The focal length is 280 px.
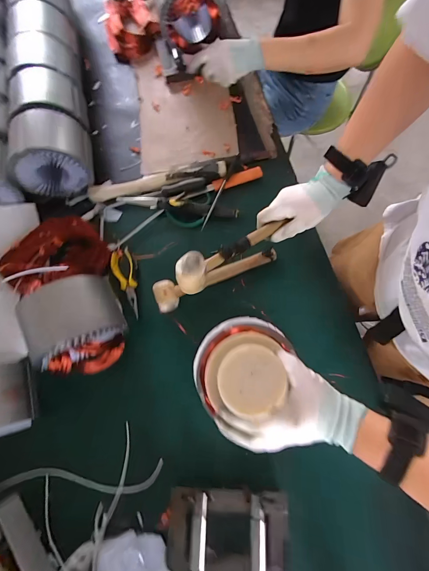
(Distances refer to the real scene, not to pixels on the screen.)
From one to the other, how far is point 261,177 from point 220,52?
301 millimetres

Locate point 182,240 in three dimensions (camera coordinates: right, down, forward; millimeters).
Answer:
(-71, -104, 641)

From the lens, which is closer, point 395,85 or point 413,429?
point 413,429

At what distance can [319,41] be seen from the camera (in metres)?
0.605

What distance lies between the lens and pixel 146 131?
2.523 ft

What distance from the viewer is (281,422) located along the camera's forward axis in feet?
1.088

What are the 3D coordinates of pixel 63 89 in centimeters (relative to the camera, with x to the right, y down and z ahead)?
(-33.9, -44.6, 64.8)

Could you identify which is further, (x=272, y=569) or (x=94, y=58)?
(x=94, y=58)

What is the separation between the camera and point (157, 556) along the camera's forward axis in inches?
18.33

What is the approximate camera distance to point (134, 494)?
0.522 meters

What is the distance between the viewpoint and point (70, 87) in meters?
0.670

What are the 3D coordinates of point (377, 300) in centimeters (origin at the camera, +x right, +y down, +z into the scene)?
(27.0, 2.3, 45.4)

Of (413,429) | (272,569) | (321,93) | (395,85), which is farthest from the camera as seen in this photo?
(321,93)

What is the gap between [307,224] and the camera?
0.447 meters

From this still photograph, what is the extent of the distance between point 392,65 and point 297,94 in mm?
797

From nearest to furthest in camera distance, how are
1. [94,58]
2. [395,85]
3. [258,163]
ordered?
[395,85], [258,163], [94,58]

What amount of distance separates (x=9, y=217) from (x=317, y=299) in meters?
0.708

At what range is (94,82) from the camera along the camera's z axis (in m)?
0.839

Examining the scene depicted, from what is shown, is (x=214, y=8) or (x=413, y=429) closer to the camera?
(x=413, y=429)

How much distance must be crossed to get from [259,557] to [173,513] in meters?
0.153

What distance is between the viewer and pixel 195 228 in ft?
2.132

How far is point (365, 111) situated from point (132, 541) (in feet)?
2.544

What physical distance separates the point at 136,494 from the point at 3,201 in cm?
66.5
